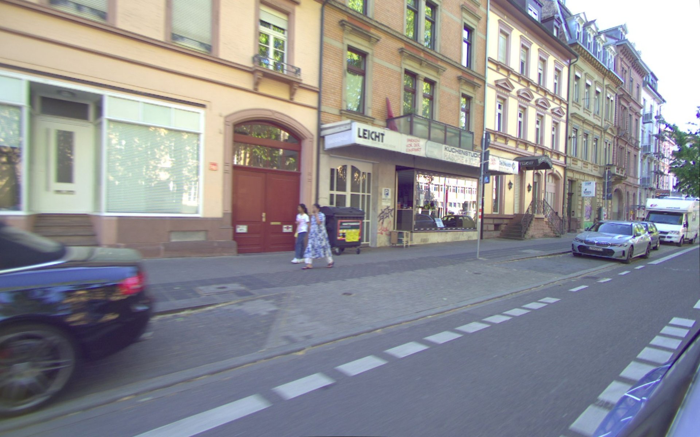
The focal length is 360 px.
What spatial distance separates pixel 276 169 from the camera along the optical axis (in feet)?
36.8

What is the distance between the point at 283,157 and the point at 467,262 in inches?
289

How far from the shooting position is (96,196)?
29.1ft

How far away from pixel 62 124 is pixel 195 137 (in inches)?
113

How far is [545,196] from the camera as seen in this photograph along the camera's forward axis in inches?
920

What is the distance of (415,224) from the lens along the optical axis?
669 inches

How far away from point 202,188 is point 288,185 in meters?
2.83

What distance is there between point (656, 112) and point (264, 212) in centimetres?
4620

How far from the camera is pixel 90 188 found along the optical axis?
8818 mm

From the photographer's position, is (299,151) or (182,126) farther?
(299,151)

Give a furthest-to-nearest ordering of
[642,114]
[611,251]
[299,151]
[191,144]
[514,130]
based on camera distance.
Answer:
[642,114] > [514,130] > [611,251] > [299,151] > [191,144]

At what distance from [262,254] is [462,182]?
12.6 meters

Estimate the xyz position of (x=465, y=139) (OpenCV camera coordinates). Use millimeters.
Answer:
(5089, -3032, 15287)

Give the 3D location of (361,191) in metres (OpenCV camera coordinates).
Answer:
(0.63, -0.83, 13.67)

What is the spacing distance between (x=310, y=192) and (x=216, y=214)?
10.3 feet

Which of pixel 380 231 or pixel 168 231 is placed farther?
pixel 380 231

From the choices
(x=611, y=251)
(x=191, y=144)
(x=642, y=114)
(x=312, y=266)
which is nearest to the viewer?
(x=312, y=266)

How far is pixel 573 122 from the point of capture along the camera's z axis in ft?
84.4

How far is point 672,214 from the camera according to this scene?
82.3 ft

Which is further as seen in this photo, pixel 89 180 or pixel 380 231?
pixel 380 231

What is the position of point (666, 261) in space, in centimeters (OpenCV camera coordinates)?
(1134, 160, 1279)

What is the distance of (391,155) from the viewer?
46.3ft

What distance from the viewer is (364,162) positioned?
44.9 ft
